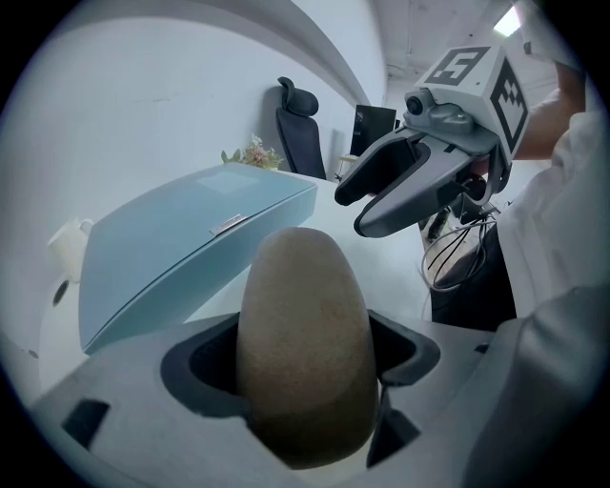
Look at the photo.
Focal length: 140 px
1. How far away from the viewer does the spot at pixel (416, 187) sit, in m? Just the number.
0.071
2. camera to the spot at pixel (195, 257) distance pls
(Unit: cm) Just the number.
10.6
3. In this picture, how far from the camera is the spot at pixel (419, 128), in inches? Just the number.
3.8
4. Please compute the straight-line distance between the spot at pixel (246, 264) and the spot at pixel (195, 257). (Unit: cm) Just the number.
6.8
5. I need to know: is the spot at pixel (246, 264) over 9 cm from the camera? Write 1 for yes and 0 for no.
1
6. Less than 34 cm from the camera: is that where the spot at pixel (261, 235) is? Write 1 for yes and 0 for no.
1
